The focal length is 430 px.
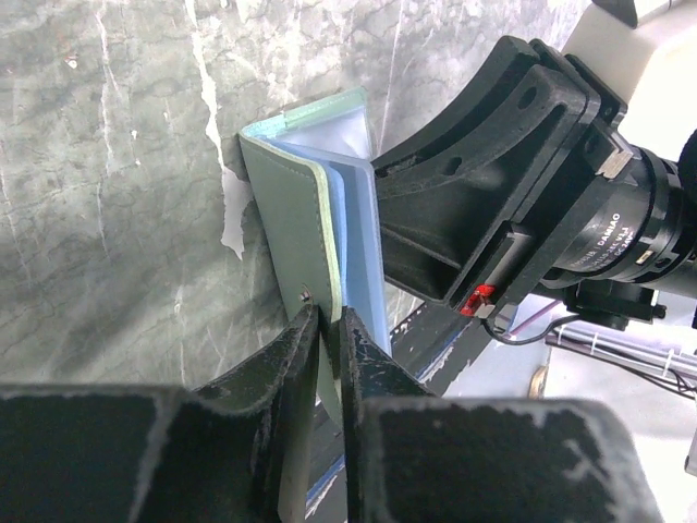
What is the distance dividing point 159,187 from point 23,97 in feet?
0.151

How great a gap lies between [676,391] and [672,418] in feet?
1.039

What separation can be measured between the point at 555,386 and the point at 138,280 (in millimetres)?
1125

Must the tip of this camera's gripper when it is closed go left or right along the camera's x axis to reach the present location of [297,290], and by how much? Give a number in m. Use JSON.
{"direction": "left", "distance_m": 0.021}

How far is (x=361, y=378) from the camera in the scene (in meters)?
0.088

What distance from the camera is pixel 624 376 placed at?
3.137 feet

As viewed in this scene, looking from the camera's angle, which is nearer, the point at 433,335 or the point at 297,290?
the point at 297,290

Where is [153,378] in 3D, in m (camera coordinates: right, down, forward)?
(-0.076, 0.045, 0.166)

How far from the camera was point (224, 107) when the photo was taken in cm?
16.6

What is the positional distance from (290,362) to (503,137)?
0.325 feet

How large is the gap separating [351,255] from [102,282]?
8.4cm

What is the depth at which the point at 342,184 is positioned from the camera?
13.3 cm

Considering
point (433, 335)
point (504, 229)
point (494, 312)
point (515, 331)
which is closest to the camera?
point (504, 229)

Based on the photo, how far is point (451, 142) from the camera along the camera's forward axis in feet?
0.554

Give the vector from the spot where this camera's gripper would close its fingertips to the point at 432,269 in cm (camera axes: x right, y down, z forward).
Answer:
(3.8, -1.6, 4.9)

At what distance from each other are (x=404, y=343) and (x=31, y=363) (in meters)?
0.247

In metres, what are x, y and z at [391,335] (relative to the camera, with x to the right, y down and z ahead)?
(0.032, 0.051, 0.309)

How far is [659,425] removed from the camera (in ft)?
3.064

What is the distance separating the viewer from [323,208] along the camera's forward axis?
12.7 centimetres

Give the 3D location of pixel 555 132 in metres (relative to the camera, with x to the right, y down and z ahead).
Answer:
(0.066, -0.042, 0.133)

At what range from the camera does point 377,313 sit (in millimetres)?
155

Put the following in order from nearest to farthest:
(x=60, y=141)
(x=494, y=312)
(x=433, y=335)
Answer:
1. (x=60, y=141)
2. (x=494, y=312)
3. (x=433, y=335)

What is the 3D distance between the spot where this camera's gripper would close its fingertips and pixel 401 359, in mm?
192

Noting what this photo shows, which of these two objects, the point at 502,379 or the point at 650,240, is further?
the point at 502,379

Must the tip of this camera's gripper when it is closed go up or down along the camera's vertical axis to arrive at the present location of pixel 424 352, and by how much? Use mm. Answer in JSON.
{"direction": "down", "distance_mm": 56}

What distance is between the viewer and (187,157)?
158mm

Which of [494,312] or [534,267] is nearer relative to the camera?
[534,267]
